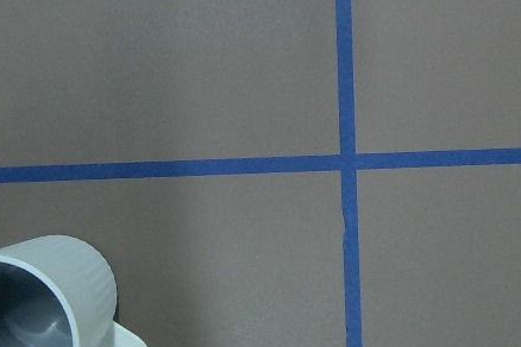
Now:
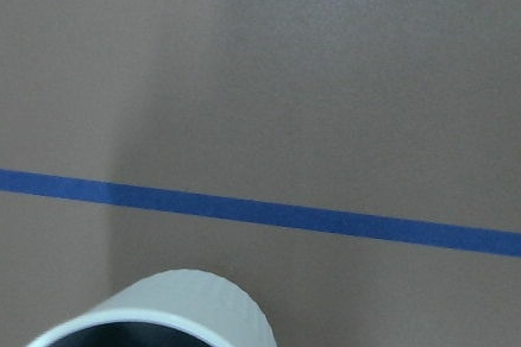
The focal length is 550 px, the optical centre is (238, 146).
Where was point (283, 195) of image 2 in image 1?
[24, 159]
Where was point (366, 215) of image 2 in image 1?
[87, 164]
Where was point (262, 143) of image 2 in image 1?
[3, 122]
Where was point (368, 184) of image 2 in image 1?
[84, 141]
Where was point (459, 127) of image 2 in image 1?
[142, 91]
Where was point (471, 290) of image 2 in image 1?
[166, 205]
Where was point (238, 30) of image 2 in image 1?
out of view
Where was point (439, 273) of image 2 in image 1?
[143, 197]
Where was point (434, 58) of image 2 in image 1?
[117, 44]
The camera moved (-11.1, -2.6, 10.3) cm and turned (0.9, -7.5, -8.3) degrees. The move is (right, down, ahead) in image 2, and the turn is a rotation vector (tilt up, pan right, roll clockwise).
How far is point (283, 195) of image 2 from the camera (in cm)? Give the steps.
Same point in image 1: (24, 159)
Lens distortion: small
Corrected for the turn = (24, 159) rotated by (-0.9, 7.5, 8.3) degrees = (103, 142)
Shift in x = 103 - 283 = -180 px
Pixels from centre = 103 - 238 = -135 px
Depth = (focal length · move right - pixels from centre · move ahead) / shift = (550 · (-11.1) - (-135) · 10.3) / (-180) = (-6105 - (-1390.5)) / (-180) = -4714.5 / (-180) = 26.2 cm
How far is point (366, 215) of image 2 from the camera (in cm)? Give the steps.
Same point in image 1: (87, 164)
Lens distortion: small
Corrected for the turn = (87, 164) rotated by (-0.9, 7.5, 8.3) degrees = (160, 156)
Shift in x = 160 - 366 = -206 px
Pixels from centre = 160 - 238 = -78 px
Depth = (focal length · move right - pixels from centre · move ahead) / shift = (550 · (-11.1) - (-78) · 10.3) / (-206) = (-6105 - (-803.4)) / (-206) = -5301.6 / (-206) = 25.7 cm
